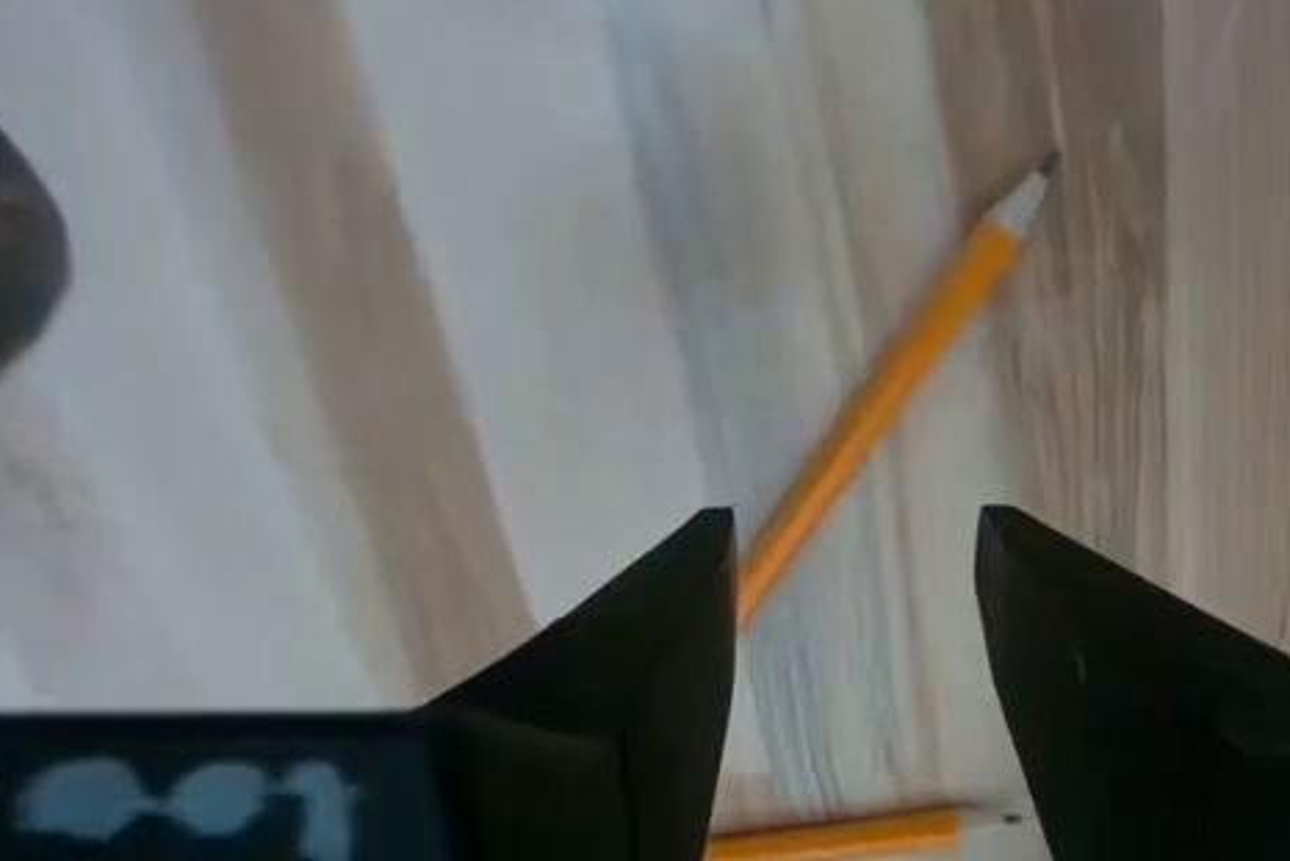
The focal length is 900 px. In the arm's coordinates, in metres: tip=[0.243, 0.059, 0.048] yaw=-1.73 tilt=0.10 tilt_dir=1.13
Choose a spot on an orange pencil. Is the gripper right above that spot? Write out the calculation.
Orange pencil: pixel (939, 316)
Where the gripper would land: (871, 400)
Error right in the picture: about 0.011 m
Error up in the picture: about 0.016 m
Picture right, in the arm's axes = (cos(yaw), sin(yaw)) = (cos(-1.73), sin(-1.73)) = (-0.159, -0.987)
Picture up, in the arm's axes = (-sin(yaw), cos(yaw)) = (0.987, -0.159)
Move = error right * picture right + error up * picture up = 0.011 * (-0.159, -0.987) + 0.016 * (0.987, -0.159) = (0.014, -0.013) m
Goal = tip + move = (0.243, 0.059) + (0.014, -0.013) = (0.257, 0.046) m
Distance to move = sqrt(0.014^2 + (-0.013)^2) = 0.019 m
Lined up (within 0.02 m)? 0.019 < 0.02, so yes
